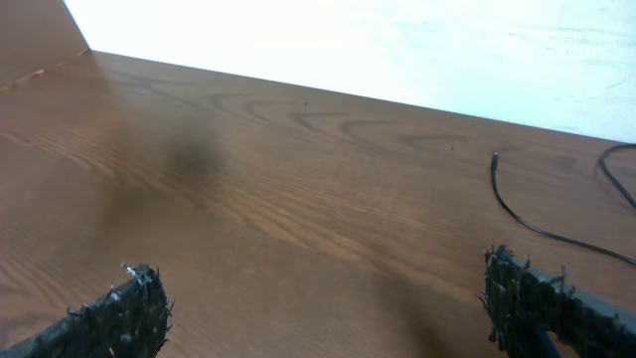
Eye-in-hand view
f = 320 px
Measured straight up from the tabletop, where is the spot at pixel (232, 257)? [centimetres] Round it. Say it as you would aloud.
Zero centimetres
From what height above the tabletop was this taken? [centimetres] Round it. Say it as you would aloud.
Thirty-four centimetres
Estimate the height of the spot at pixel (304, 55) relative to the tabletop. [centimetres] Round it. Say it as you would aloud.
Six centimetres
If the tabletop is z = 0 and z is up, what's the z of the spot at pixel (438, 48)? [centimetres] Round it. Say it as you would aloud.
Eleven centimetres
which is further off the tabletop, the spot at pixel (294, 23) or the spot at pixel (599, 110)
The spot at pixel (294, 23)
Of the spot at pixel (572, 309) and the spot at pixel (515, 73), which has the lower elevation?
The spot at pixel (515, 73)
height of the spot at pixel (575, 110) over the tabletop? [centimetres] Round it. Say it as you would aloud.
Four centimetres
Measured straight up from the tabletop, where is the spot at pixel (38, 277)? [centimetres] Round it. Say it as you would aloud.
Zero centimetres
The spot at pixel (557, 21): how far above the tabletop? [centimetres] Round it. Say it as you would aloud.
Sixteen centimetres
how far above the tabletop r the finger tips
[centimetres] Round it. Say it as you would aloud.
Twenty-five centimetres
